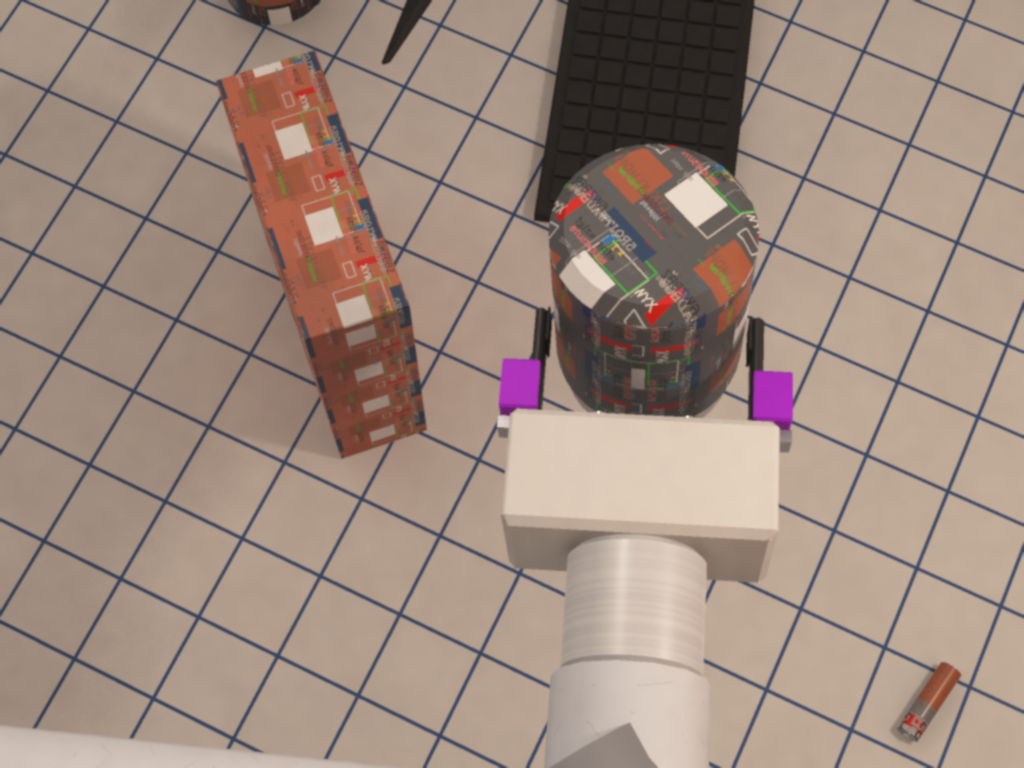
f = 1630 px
When you look at this picture and think about how far things are from the camera, which would you say is nearer, the jar near (651, 281) or the battery near (929, 701)?
Answer: The jar, I think.
how far away is the box near (328, 251) from the camera in this shot
Answer: About 86.7 cm.
What's the extra depth of the surface at (295, 563) beyond the surface at (361, 295)?
Answer: It's 15.9 cm farther away.
Straight-line distance, the jar near (651, 281) to the box near (328, 251)?
Answer: I'd say 30.2 cm.
Estimate depth: the surface at (865, 111).
Answer: I'd estimate 113.0 cm.
how far away is the surface at (721, 158) from the camera in this shot
Answer: I'd estimate 109.7 cm.
what is distance of the surface at (743, 103) to the camera
Answer: 113.1 cm from the camera.
From the surface at (743, 103), how far is the battery near (929, 701)?
Answer: It comes to 42.5 cm.
